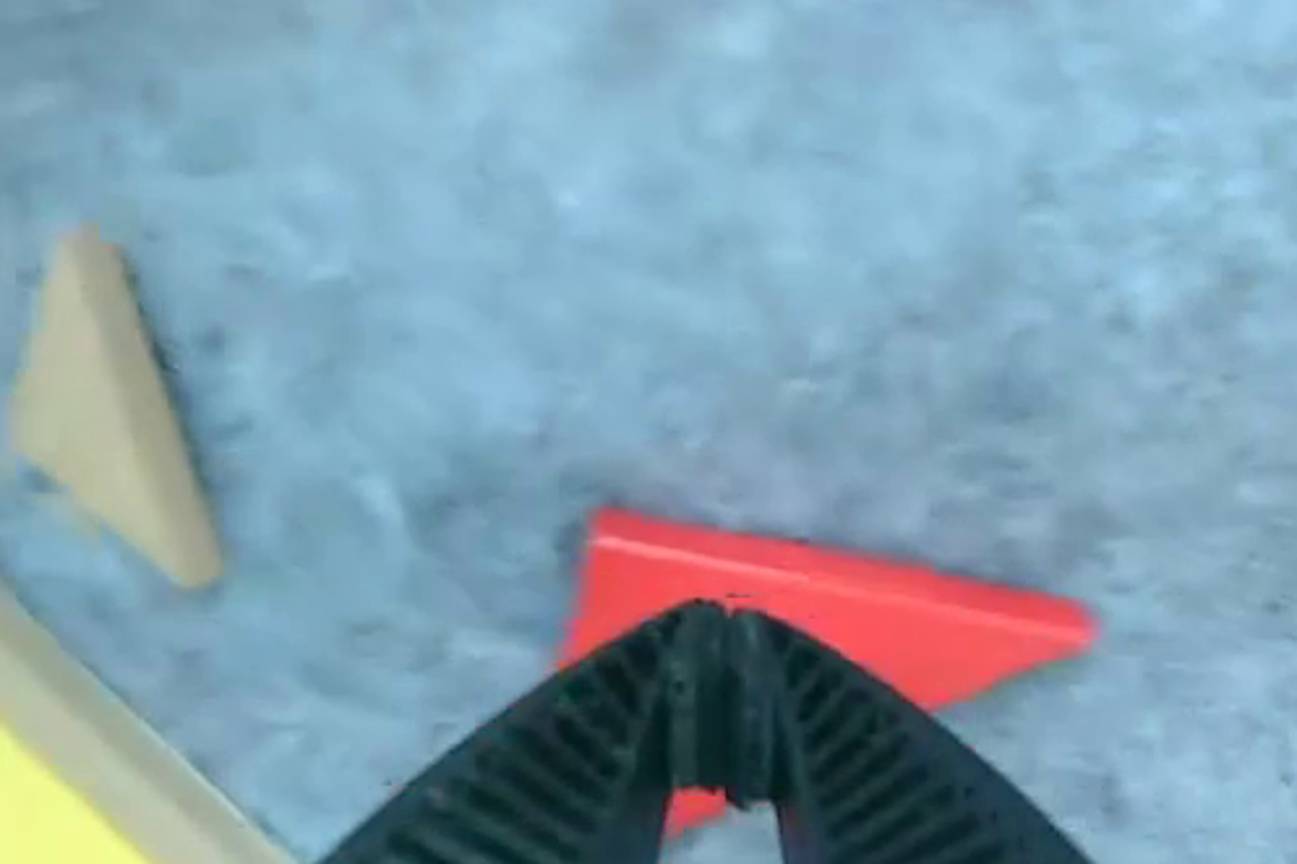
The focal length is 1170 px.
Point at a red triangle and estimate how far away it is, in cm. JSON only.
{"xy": [846, 601], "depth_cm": 15.6}
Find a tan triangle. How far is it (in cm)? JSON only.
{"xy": [103, 413], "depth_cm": 16.2}
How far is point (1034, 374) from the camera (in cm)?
15.3
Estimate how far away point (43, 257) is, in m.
0.168
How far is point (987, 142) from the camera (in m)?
0.147
